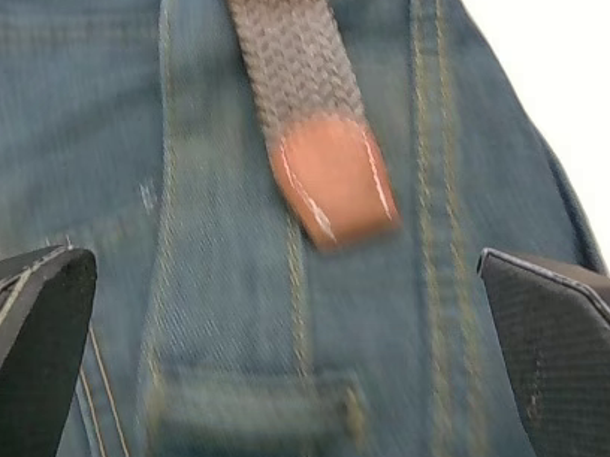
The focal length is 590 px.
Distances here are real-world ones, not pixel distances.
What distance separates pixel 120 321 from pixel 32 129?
9.3cm

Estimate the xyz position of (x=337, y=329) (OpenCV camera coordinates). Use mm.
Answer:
(8, 27, 159)

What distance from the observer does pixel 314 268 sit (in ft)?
0.55

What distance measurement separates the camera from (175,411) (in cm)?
14.6

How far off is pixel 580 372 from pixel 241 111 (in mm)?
147

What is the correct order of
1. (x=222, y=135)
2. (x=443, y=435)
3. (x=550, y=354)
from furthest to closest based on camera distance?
(x=222, y=135) → (x=443, y=435) → (x=550, y=354)

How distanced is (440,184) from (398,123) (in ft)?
0.09

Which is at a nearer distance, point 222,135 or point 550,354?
point 550,354

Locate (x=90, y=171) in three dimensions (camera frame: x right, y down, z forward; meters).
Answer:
(-0.075, -0.020, 0.200)

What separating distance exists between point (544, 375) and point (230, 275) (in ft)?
0.33

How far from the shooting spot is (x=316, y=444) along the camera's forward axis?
143mm

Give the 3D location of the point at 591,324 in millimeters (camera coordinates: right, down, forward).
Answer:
(35, 12, 75)

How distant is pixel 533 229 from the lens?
17.6 cm

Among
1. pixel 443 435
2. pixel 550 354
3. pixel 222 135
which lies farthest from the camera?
pixel 222 135

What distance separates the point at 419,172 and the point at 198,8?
10.1 cm

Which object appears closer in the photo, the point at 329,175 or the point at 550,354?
the point at 550,354

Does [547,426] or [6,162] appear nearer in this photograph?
[547,426]

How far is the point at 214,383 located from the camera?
0.491 feet

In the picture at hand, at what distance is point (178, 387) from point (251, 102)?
99 mm

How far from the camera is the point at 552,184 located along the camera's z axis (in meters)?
0.18

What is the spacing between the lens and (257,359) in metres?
0.15

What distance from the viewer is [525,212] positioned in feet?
0.58

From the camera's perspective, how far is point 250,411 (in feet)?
0.48
